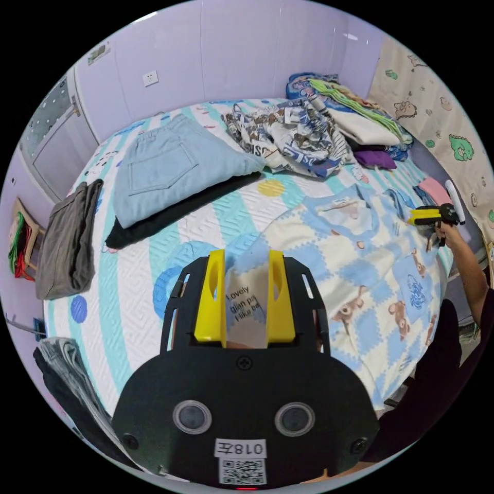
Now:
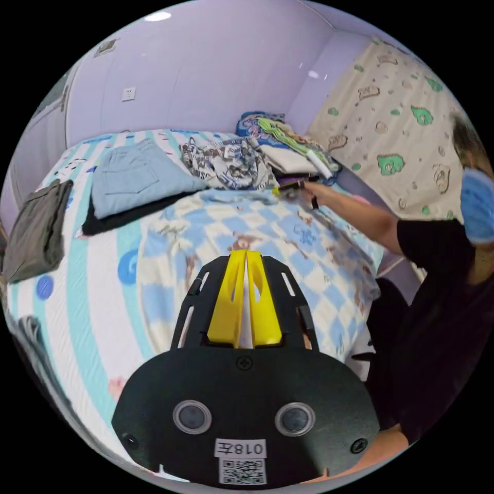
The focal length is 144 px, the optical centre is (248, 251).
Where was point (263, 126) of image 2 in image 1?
[318, 87]
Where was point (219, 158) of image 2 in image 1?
[278, 125]
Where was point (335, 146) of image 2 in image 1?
[404, 115]
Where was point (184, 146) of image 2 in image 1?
[228, 115]
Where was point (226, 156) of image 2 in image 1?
[288, 121]
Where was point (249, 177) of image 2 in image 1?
[323, 149]
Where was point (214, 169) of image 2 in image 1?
[273, 140]
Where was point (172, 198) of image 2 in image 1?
[220, 187]
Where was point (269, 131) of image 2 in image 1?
[327, 93]
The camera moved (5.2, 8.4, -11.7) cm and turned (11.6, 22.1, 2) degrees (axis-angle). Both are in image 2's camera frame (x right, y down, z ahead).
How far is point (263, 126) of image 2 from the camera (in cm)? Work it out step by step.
Same point in image 1: (318, 87)
Lens distortion: too large to triangulate
Depth by eye ≈ 111.0 cm
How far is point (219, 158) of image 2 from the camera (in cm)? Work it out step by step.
Same point in image 1: (278, 125)
Lens distortion: too large to triangulate
Depth by eye ≈ 47.3 cm
